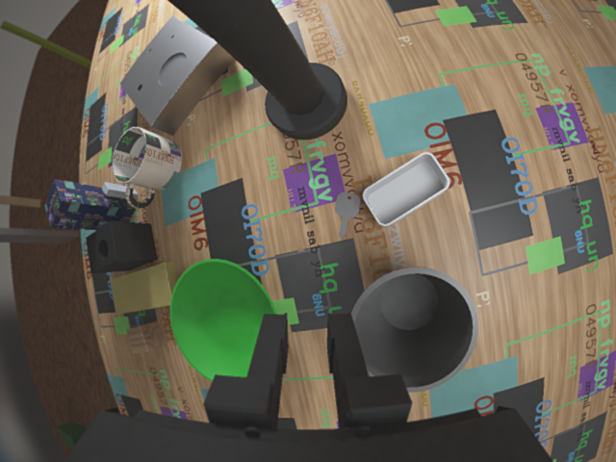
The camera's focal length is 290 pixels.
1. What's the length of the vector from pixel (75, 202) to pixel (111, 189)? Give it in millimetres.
Around 60 millimeters.
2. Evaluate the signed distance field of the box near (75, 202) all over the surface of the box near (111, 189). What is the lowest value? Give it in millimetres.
Around 7 millimeters.
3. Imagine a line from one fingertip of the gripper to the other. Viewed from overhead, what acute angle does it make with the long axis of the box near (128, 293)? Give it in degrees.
Around 14 deg.
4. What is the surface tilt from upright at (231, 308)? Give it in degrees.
Around 90 deg.
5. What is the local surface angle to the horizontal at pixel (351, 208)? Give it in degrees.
Around 0 deg.
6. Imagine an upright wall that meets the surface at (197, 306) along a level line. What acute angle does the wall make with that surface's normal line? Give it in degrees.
Around 25 deg.
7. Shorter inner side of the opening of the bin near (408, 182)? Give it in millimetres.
Around 35 millimeters.
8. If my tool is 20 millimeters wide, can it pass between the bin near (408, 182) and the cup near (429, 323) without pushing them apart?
Yes.
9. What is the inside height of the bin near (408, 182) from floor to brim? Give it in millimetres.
Around 26 millimeters.
